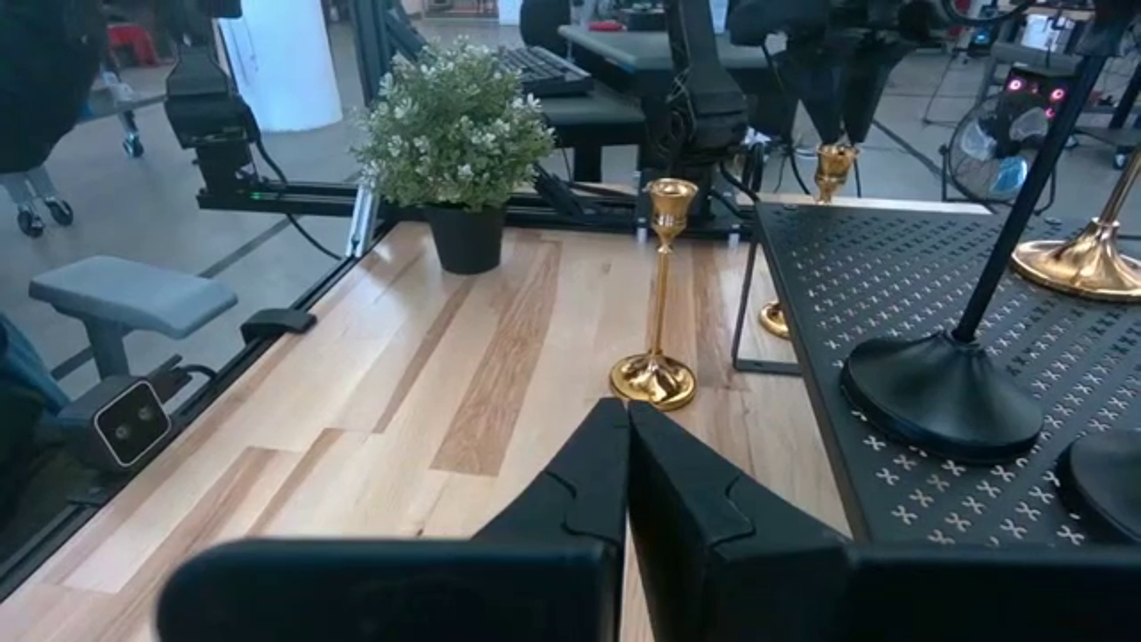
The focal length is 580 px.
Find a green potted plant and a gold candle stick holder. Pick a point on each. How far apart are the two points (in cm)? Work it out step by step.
Green potted plant: pixel (457, 134), depth ≈ 50.6 cm
Gold candle stick holder: pixel (833, 154), depth ≈ 45.6 cm
Difference in the image plane ≈ 30.9 cm
Depth difference = 50.6 - 45.6 = 5.0 cm
Total distance = √(difference in the image plane² + depth difference²) = √(30.9² + 5.0²) = 31.3 cm
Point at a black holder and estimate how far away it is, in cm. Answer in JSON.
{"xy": [929, 389], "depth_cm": 21.1}
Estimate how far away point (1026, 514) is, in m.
0.184
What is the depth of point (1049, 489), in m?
0.193
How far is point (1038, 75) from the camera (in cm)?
338.9
